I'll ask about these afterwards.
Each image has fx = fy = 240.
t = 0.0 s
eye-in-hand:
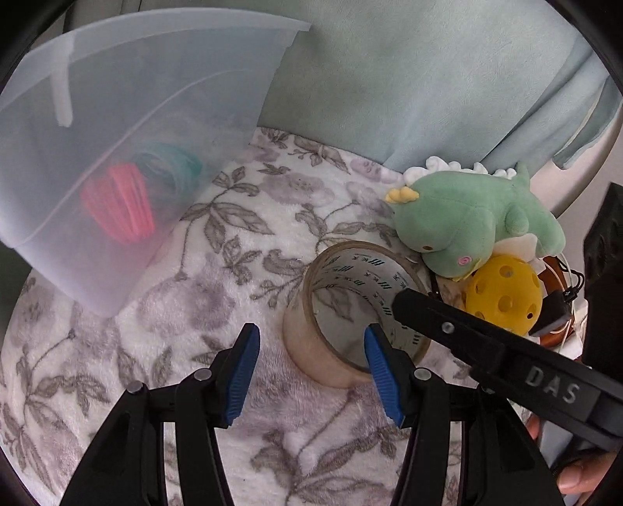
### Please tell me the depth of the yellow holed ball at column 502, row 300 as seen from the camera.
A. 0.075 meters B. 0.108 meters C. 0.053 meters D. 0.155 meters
D

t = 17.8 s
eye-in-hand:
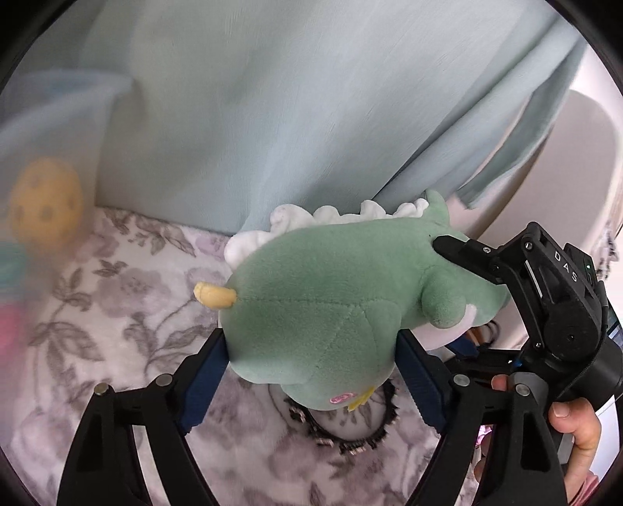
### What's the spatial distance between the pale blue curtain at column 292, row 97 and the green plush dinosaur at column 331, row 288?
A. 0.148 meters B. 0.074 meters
A

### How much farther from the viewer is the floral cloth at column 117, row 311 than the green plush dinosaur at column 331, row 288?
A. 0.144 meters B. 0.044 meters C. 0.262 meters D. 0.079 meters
B

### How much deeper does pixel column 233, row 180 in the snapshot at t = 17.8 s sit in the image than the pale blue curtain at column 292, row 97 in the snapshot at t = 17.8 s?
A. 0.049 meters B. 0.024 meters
A

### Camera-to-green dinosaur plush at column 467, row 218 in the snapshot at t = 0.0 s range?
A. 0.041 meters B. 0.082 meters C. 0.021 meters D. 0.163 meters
D

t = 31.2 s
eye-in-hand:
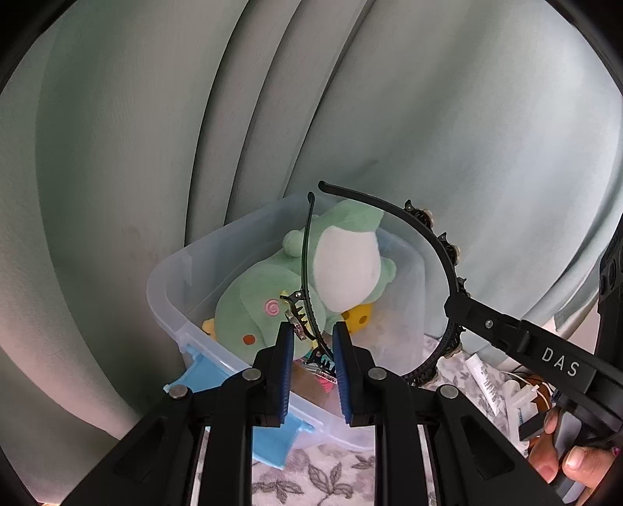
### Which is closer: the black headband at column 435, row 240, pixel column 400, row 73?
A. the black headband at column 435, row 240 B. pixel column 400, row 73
A

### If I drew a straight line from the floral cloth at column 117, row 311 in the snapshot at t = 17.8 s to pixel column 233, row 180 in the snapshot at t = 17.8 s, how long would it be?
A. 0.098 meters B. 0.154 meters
B

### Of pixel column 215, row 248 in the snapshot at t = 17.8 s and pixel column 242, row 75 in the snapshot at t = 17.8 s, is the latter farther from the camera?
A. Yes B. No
B

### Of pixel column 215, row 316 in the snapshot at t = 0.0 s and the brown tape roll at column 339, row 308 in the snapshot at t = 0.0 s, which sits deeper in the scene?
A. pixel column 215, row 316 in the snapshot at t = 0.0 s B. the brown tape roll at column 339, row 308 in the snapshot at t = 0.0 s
B

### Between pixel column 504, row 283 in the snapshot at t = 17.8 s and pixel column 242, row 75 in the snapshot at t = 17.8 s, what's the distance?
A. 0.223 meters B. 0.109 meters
A

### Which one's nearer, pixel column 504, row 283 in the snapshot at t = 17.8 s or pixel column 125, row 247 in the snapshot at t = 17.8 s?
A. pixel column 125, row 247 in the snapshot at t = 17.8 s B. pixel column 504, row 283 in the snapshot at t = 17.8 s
B

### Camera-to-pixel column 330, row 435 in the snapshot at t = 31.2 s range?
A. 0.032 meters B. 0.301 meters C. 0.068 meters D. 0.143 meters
D

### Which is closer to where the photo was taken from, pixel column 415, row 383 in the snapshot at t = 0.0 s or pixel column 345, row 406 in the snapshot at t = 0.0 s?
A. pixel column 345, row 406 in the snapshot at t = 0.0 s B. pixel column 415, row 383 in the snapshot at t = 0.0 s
B

